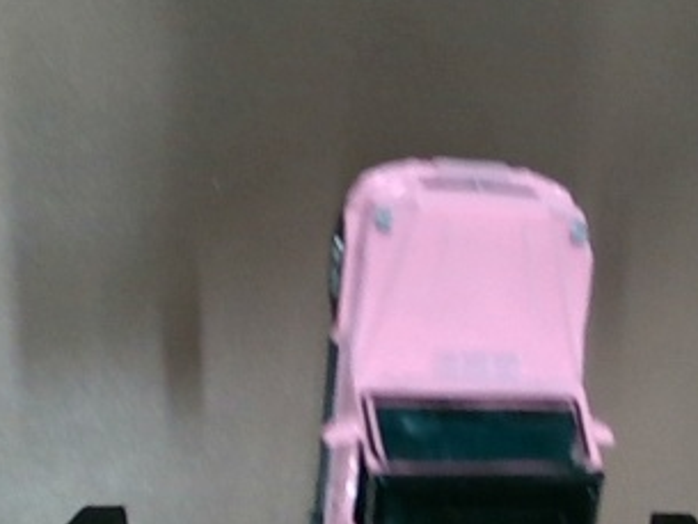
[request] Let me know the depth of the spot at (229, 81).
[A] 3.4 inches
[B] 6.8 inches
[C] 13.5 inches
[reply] B
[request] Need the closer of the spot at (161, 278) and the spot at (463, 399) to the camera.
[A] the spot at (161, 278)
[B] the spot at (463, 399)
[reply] B
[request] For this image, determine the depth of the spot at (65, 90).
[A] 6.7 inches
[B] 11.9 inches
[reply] A
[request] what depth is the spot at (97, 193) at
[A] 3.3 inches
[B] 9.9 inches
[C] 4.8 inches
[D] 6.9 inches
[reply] D
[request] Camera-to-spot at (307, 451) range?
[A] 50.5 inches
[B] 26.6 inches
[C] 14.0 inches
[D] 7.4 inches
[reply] D
